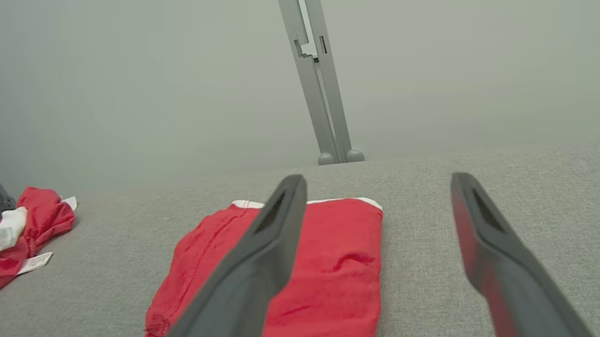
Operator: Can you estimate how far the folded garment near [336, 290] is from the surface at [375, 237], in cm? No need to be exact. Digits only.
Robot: 7
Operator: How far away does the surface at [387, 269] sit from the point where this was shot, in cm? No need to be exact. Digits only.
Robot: 31
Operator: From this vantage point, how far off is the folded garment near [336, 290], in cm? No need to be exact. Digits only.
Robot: 26
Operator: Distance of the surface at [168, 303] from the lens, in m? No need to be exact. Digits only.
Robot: 0.27
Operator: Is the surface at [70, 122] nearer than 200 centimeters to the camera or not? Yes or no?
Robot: yes
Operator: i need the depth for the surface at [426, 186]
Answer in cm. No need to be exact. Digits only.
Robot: 40
